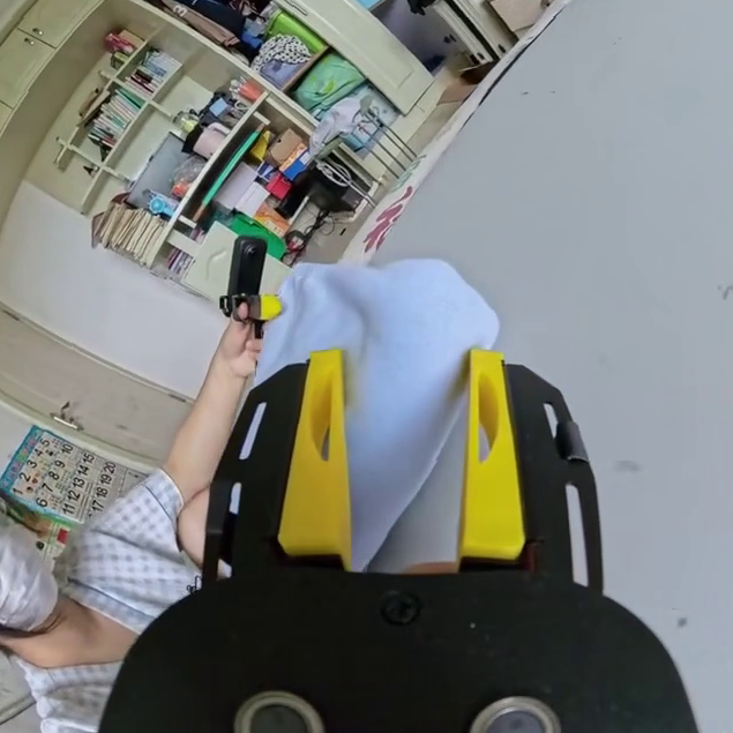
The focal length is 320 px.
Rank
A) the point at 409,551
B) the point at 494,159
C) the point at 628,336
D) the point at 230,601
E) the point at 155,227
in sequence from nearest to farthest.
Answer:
1. the point at 230,601
2. the point at 628,336
3. the point at 409,551
4. the point at 494,159
5. the point at 155,227

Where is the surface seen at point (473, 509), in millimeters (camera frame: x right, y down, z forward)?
(23, 31, 64)

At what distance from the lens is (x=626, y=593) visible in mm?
80

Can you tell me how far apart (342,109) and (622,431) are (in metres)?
1.280

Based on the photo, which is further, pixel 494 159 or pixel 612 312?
pixel 494 159

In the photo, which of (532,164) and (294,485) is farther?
(532,164)

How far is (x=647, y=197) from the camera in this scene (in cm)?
12.3

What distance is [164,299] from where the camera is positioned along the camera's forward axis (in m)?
1.981

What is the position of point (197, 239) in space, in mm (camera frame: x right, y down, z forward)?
(-976, -705, 1632)

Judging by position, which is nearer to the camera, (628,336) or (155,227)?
(628,336)

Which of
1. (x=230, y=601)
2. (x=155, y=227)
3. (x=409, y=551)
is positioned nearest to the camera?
(x=230, y=601)

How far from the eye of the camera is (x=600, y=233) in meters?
0.141

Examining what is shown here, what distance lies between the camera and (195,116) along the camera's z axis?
59.70 inches

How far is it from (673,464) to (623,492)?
0.075 feet

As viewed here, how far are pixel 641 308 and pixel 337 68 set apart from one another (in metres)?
2.153

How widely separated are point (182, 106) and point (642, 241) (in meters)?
2.528

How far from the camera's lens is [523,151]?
8.62 inches

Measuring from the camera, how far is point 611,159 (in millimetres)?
148

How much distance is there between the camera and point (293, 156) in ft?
5.249

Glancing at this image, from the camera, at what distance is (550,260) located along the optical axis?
0.163m

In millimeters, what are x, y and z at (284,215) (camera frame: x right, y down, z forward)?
(-557, -982, 1957)

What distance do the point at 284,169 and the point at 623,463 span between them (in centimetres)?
201.9

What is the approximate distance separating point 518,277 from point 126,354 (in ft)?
8.280
